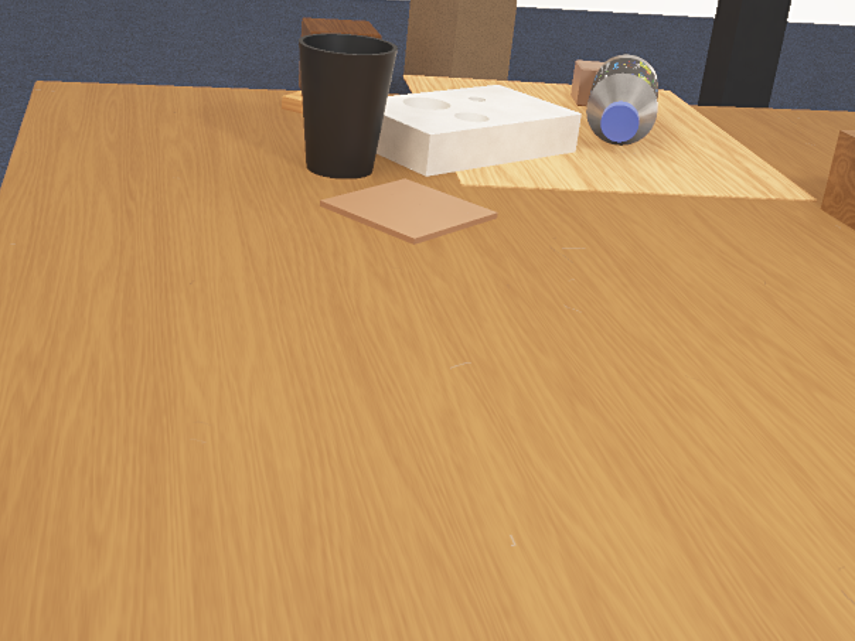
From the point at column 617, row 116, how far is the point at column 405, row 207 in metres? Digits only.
0.24
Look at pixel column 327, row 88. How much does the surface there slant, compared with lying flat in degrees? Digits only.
83
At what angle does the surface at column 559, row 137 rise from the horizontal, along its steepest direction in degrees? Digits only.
90
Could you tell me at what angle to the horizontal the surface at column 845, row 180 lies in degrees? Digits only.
90
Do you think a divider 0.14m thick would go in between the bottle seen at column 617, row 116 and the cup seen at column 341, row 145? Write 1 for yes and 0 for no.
1
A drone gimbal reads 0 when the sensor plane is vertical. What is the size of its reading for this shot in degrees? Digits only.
25
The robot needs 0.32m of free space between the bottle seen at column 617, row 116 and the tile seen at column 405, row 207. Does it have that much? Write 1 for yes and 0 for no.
0
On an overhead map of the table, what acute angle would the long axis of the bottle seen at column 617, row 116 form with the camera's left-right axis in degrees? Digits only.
79
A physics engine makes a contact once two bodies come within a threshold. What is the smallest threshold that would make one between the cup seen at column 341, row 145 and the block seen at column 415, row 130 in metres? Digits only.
0.02
